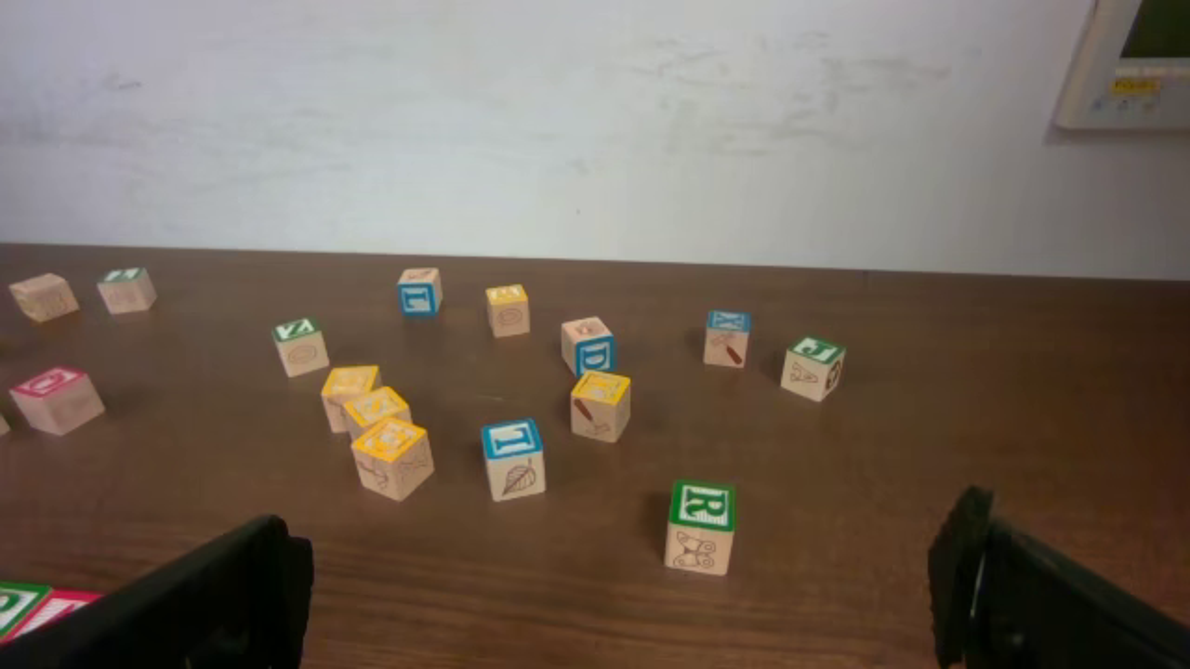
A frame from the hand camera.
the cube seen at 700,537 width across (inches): 1.1
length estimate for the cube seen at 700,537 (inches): 1.6
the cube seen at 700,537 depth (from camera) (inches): 11.1
